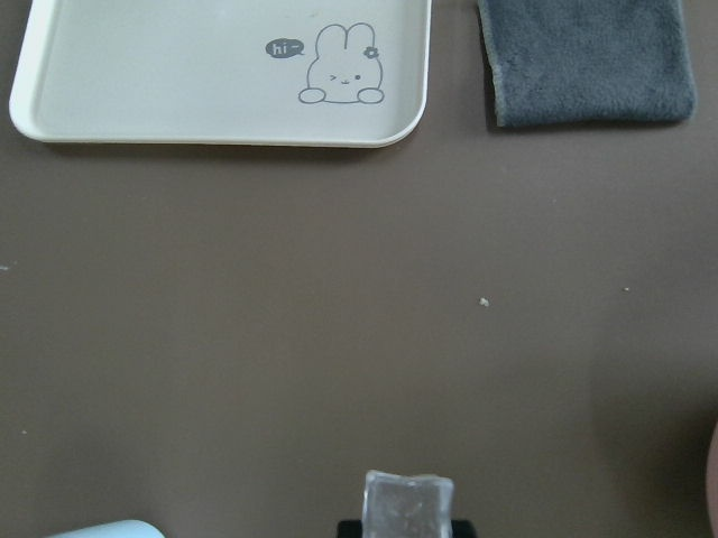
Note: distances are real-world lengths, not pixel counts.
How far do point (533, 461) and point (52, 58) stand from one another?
1.464 ft

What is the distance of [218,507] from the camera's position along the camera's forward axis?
314 millimetres

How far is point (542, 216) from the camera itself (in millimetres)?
326

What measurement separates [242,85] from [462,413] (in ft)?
0.88

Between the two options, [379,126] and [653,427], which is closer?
[653,427]

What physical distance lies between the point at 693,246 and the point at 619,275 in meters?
0.05

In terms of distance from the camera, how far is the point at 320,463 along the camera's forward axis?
1.023ft

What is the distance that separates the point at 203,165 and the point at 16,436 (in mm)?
219

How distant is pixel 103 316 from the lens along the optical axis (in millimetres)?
350

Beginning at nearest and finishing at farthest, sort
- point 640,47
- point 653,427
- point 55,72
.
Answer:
point 653,427
point 640,47
point 55,72

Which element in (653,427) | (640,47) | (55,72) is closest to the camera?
(653,427)

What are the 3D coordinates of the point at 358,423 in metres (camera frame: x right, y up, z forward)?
(-0.001, -0.094, 0.314)

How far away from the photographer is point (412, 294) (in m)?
0.33

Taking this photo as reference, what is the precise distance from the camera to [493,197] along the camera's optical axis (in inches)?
13.08

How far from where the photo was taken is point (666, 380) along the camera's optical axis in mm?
296

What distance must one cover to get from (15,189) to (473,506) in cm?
38.3

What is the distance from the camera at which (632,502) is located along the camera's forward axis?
11.24 inches

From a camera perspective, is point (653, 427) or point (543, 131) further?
point (543, 131)

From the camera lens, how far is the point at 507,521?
29.2 centimetres

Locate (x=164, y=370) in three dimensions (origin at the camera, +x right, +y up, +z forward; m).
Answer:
(-0.127, -0.067, 0.337)

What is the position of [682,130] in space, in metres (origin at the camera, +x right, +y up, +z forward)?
(0.202, 0.086, 0.325)

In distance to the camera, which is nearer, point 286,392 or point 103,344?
point 286,392

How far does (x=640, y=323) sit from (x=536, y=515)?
0.13 metres
